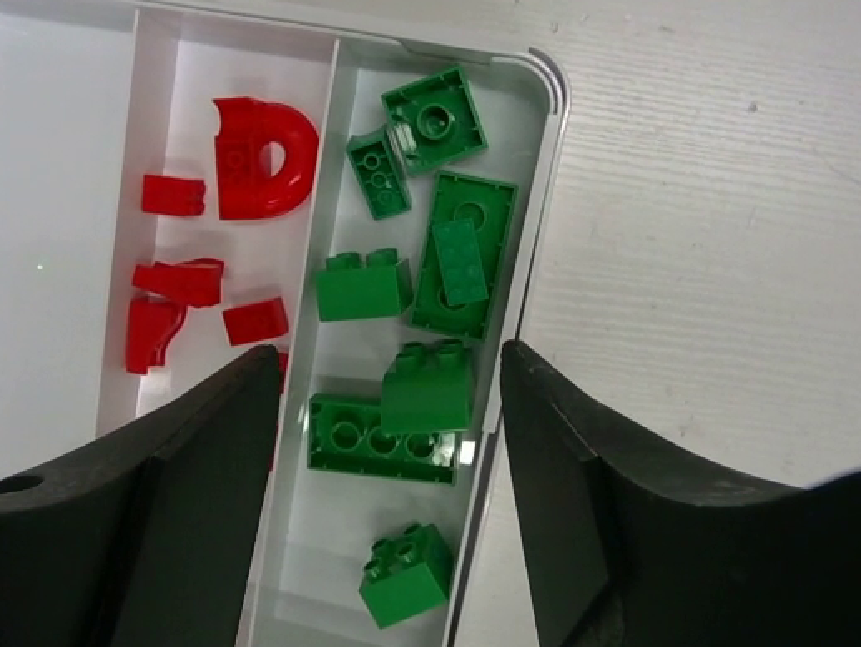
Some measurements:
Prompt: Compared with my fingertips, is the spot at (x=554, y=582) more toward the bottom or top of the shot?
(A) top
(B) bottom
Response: B

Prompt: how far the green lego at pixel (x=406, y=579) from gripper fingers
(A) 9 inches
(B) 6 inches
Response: B

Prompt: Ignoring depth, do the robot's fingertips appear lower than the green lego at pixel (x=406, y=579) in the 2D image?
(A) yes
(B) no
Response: B

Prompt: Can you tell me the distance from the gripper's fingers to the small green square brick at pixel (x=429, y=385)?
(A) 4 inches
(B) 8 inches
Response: A

